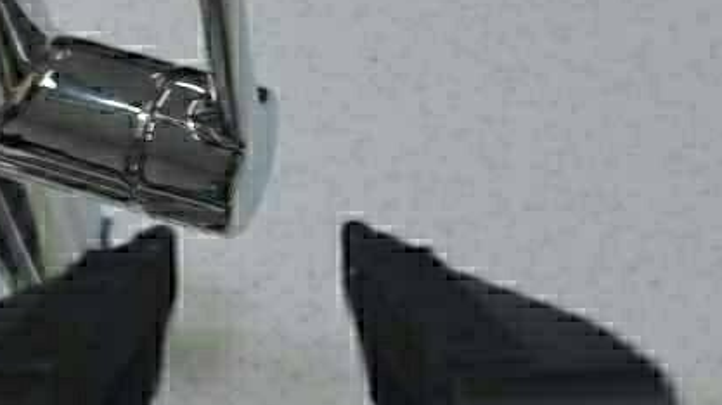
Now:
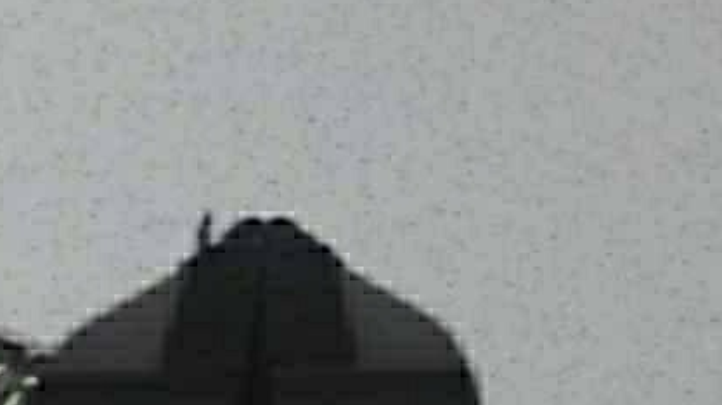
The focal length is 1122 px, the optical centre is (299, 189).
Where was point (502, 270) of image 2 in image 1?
[484, 149]
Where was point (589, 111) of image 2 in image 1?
[547, 22]
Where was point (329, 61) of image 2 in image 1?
[326, 5]
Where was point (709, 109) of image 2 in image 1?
[649, 12]
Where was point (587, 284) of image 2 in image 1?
[557, 153]
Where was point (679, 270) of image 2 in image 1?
[634, 136]
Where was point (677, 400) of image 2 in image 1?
[642, 236]
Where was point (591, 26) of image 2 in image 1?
out of view
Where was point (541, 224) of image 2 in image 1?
[513, 111]
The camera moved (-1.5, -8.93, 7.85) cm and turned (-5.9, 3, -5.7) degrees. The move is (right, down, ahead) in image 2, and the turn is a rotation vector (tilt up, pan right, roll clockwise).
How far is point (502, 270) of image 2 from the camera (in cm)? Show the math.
Same point in image 1: (484, 149)
Lens distortion: small
With the camera's turn undone = (484, 149) rotated by (5.9, -3, 5.7) degrees = (434, 49)
Parallax in y = 49 - 270 = -221 px
Pixels from centre = 49 - 189 = -140 px
Depth = (focal length · move down - pixels from centre · move ahead) / parallax = (1122 · (-8.93) - (-140) · 7.85) / (-221) = (-10019.46 - (-1099)) / (-221) = -8920.46 / (-221) = 40.4 cm
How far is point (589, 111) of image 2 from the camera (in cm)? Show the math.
Same point in image 1: (547, 22)
Lens distortion: small
With the camera's turn undone = (547, 22) rotated by (5.9, -3, 5.7) degrees = (512, -73)
Parallax in y = -73 - 111 = -184 px
Pixels from centre = -73 - 189 = -262 px
Depth = (focal length · move down - pixels from centre · move ahead) / parallax = (1122 · (-8.93) - (-262) · 7.85) / (-184) = (-10019.46 - (-2056.7)) / (-184) = -7962.76 / (-184) = 43.3 cm
